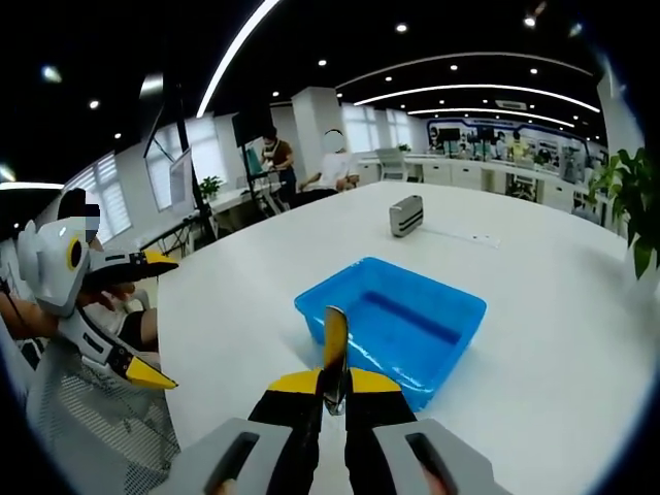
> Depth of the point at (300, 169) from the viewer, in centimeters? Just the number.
433.6
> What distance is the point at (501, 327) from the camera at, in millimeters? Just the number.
194
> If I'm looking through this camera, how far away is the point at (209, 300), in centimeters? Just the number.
35.2
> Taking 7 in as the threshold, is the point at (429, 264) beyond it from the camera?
yes
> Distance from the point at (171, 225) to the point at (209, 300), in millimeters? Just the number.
480
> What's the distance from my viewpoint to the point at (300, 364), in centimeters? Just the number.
21.5
